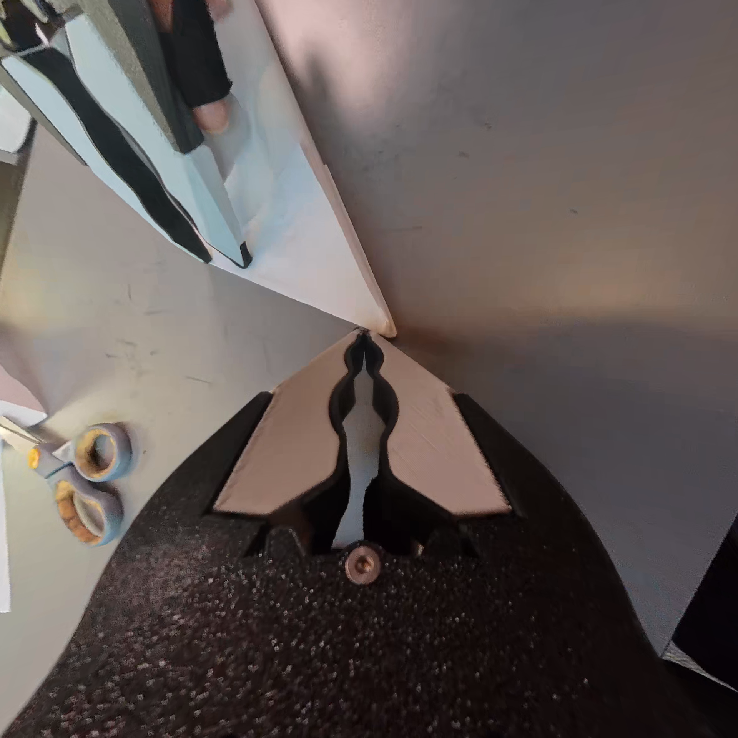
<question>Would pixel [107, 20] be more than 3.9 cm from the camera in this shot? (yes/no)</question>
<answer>Yes.</answer>
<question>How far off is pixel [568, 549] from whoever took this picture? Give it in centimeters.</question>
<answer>5.8</answer>
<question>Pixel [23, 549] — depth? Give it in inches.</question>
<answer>11.1</answer>
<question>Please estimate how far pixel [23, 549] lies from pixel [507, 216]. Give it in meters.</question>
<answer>0.463</answer>
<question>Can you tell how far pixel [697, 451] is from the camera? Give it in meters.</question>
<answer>0.103</answer>
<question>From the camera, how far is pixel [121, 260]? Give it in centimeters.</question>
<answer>24.6</answer>
